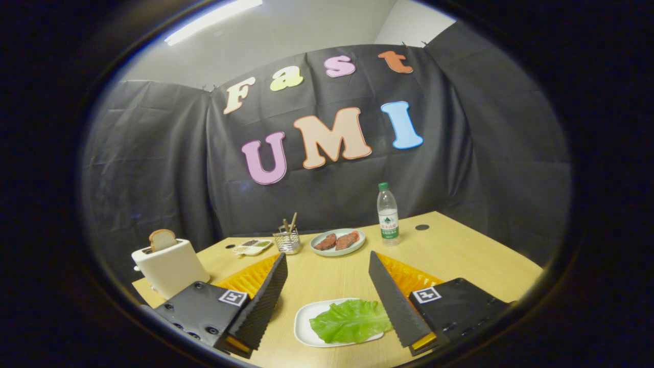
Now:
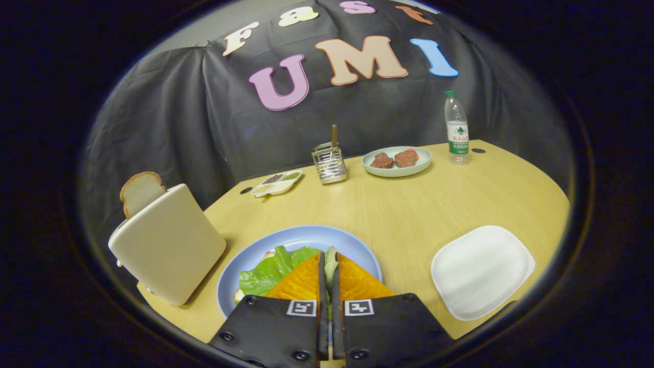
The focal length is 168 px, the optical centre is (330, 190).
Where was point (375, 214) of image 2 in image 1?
[298, 283]
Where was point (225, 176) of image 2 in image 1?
[215, 229]
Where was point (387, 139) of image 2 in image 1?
[346, 217]
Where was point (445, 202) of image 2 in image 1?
[348, 281]
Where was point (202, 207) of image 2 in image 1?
[196, 250]
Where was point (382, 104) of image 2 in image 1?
[344, 184]
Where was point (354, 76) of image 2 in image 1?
[323, 160]
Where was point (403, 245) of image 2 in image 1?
[302, 303]
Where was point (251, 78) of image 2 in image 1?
[243, 149]
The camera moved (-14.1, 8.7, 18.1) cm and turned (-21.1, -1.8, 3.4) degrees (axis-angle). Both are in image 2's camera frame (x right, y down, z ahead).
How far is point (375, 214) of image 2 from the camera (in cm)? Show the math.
Match in image 1: (298, 283)
Lens distortion: too large to triangulate
Depth by eye ≈ 28.6 cm
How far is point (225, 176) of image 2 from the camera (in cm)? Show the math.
Match in image 1: (215, 229)
Lens distortion: too large to triangulate
Depth by eye ≈ 86.6 cm
